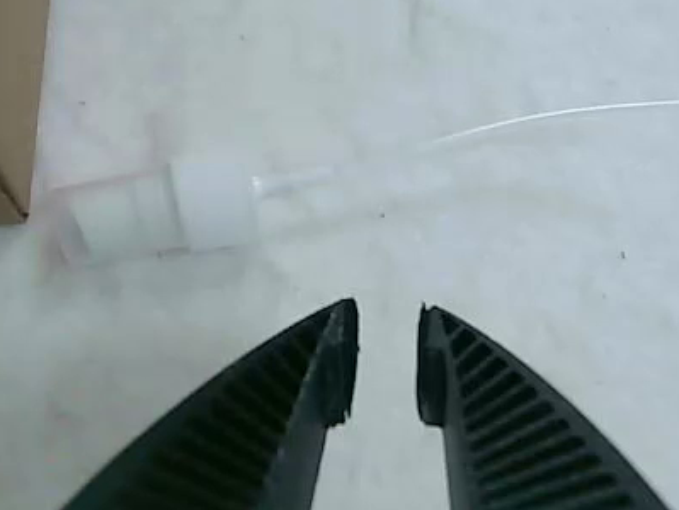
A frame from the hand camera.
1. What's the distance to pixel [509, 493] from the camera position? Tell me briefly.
Pixel [509, 493] appears at a camera distance of 3.6 inches.
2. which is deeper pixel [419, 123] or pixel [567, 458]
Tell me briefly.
Ranking pixel [419, 123] and pixel [567, 458] by depth, the farther comes out as pixel [419, 123].
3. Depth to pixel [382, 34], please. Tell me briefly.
The depth of pixel [382, 34] is 8.7 inches.
